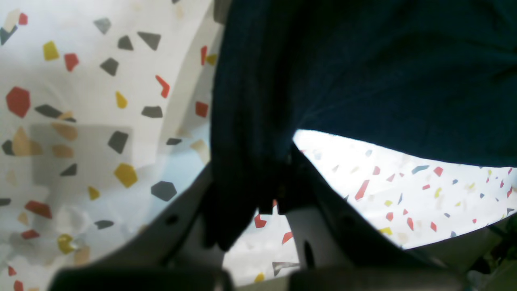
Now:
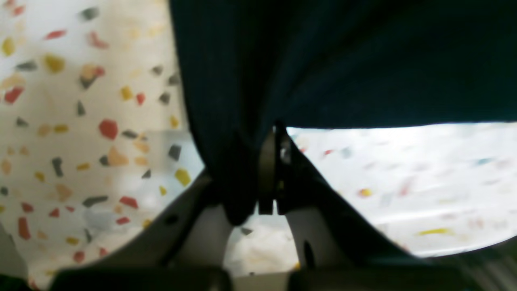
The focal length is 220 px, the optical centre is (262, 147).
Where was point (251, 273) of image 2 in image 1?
hidden
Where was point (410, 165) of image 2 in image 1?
[366, 170]
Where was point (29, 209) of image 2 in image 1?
out of view
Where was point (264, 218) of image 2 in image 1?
hidden
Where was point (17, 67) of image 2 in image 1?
out of view
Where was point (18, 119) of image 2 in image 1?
out of view
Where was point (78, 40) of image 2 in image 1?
out of view
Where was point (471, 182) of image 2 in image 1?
[409, 187]
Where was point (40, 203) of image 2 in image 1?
out of view
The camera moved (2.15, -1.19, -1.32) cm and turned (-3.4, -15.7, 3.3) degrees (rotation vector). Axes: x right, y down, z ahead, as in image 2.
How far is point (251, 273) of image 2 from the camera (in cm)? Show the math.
In image 1: hidden, so can't triangulate
Depth ≈ 18.3 cm
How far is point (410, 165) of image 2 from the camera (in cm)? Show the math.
In image 1: (366, 170)
Lens distortion: small
With the camera's turn undone = (366, 170) rotated by (3.4, 15.7, -3.3) degrees = (454, 151)
Shift in x = 454 - 410 = 44 px
Pixels from centre = 454 - 262 = 192 px
Depth = (focal length · move right - pixels from centre · move ahead) / shift = (220 · 2.15 - 192 · (-1.32)) / 44 = (473 - (-253.44)) / 44 = 726.44 / 44 = 16.5 cm
